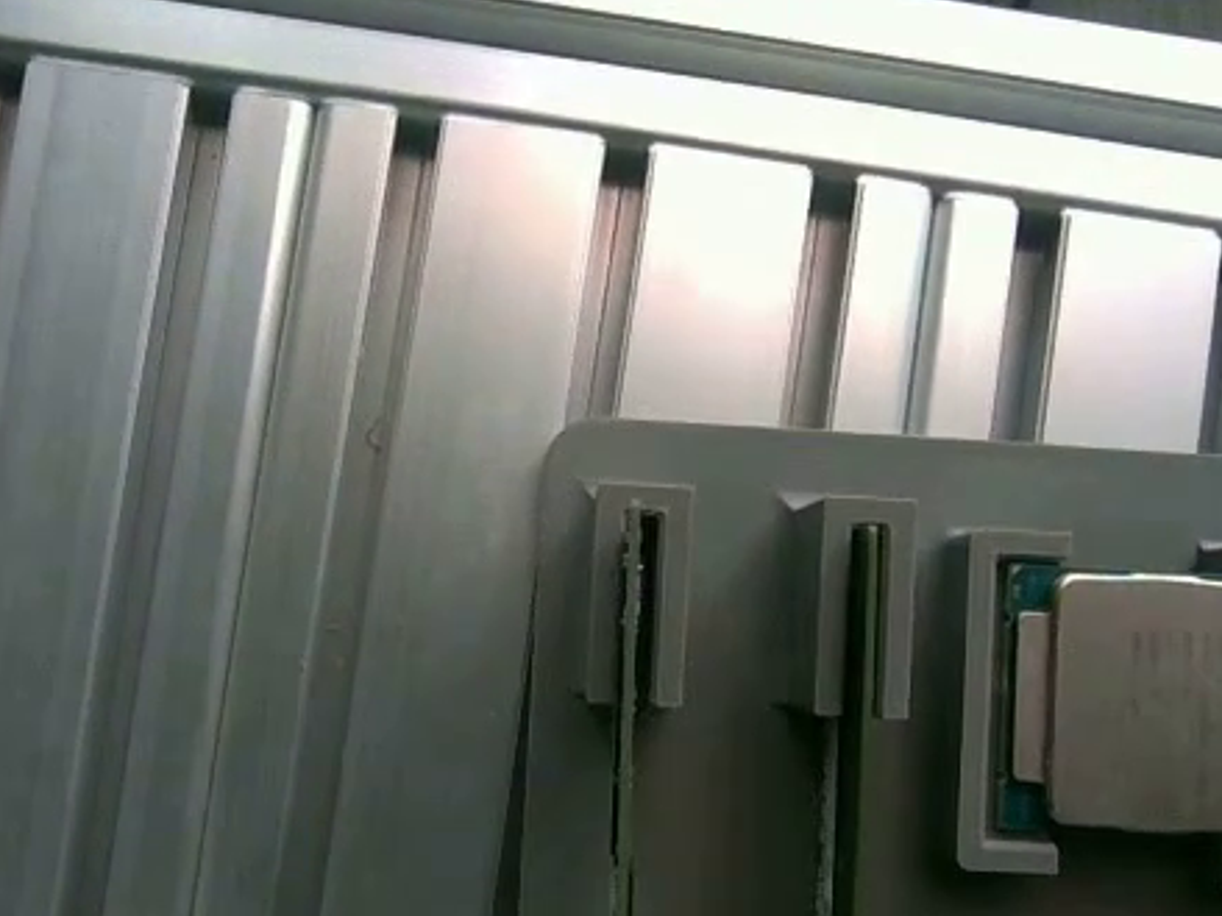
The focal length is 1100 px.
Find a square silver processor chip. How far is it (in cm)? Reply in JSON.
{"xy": [1162, 655], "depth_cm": 18.1}
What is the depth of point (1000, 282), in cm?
20.8
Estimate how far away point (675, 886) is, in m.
0.191
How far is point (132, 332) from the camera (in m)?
0.206
